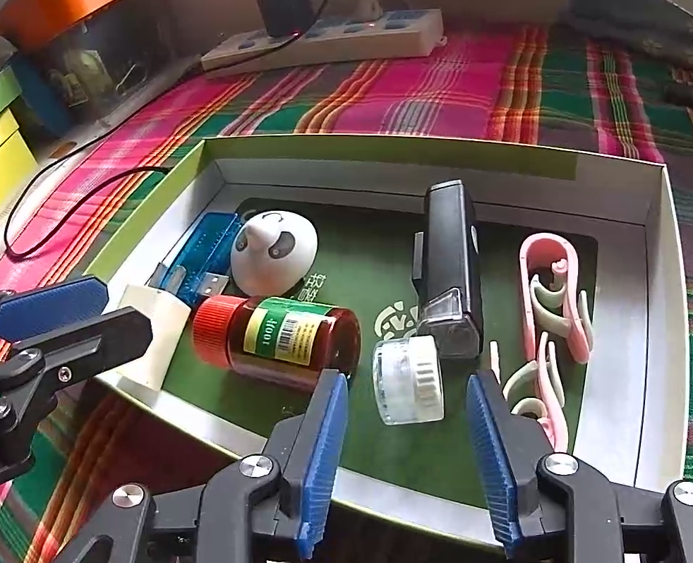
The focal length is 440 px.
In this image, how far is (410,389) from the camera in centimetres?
12.2

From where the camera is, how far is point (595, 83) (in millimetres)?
259

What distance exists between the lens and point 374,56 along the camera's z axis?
1.156 feet

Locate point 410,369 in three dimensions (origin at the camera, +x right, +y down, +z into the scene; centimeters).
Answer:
(1.8, 2.6, 12.4)

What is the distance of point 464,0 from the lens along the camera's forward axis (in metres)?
0.37

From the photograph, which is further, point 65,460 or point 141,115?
point 141,115

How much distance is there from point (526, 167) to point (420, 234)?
2.20 inches

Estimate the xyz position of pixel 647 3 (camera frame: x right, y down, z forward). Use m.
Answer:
(0.253, -0.246, 0.252)

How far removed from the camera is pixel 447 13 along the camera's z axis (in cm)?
39.2

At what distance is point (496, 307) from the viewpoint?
0.519ft

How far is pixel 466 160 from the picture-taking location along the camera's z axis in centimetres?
17.9

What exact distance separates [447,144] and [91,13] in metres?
0.50

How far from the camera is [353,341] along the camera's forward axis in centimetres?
15.0

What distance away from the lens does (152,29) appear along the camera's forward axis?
506 millimetres

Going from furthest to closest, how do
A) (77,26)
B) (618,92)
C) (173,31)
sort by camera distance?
(173,31), (77,26), (618,92)

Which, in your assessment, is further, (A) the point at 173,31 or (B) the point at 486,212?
(A) the point at 173,31

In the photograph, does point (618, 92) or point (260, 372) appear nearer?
point (260, 372)

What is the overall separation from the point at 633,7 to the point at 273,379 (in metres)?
0.41

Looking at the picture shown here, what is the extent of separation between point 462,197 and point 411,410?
0.08 meters

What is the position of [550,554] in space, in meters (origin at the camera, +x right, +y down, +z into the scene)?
(0.035, 0.050, 0.061)

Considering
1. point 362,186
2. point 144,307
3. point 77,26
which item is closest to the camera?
point 144,307

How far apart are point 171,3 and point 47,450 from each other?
59.3 centimetres

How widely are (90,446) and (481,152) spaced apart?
219 mm
